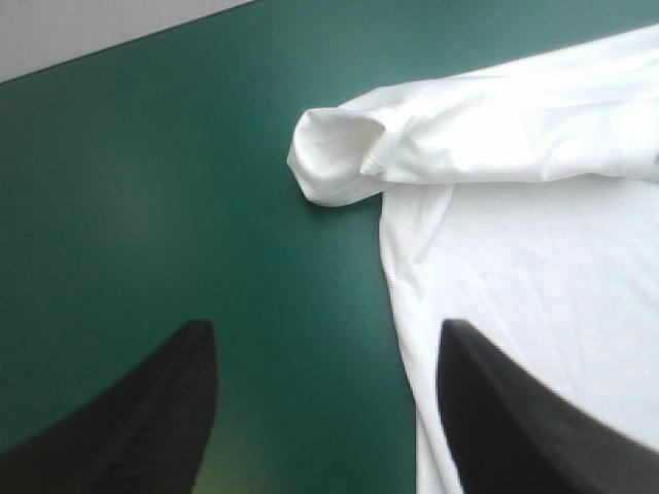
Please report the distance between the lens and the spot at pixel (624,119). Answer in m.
0.350 metres
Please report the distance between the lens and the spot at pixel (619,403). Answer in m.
0.320 metres
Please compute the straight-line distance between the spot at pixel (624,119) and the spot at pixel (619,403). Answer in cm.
18.7 centimetres
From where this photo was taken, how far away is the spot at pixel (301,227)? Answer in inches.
15.1 inches
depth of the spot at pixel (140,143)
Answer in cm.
42.3 centimetres
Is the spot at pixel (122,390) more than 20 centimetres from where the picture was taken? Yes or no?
No
